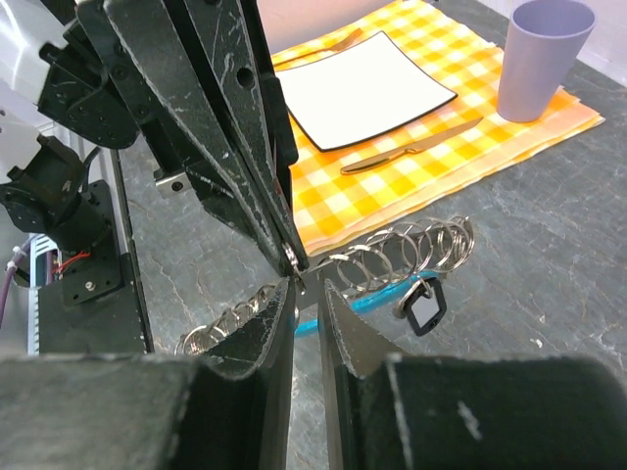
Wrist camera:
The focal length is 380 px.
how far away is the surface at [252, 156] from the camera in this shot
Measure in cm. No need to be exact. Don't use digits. fifteen centimetres
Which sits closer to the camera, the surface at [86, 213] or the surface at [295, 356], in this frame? the surface at [295, 356]
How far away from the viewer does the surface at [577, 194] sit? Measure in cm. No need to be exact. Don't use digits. forty-four centimetres
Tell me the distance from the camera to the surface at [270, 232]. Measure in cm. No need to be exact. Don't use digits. fifteen centimetres
